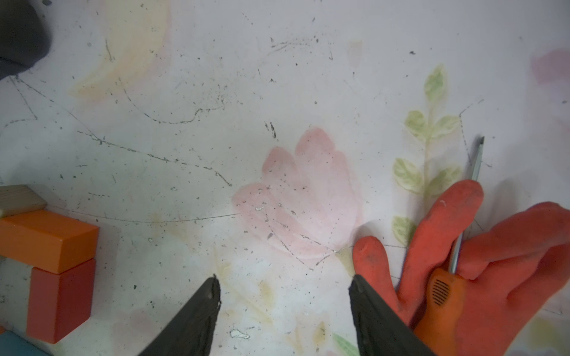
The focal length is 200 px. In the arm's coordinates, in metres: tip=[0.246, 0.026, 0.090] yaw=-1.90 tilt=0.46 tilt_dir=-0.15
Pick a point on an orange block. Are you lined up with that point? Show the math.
Orange block: pixel (44, 239)
Where the gripper would land: (291, 236)
Offset right in the image ≈ -0.199 m
Offset up in the image ≈ -0.001 m
Image right, in the arm's axes = (cos(yaw), sin(yaw)) = (cos(-1.90), sin(-1.90)) = (-0.323, -0.946)
Image up, in the arm's axes = (-sin(yaw), cos(yaw)) = (0.946, -0.323)
Move = offset right · image right + offset up · image up = -0.199 · (-0.323, -0.946) + (-0.001) · (0.946, -0.323) = (0.063, 0.189) m
Goal = tip + move = (0.246, 0.026) + (0.063, 0.189) = (0.309, 0.215) m
Distance to move = √(0.063² + 0.189²) = 0.199 m
Lined up (within 0.02 m)? 0.199 ≥ 0.02, so no
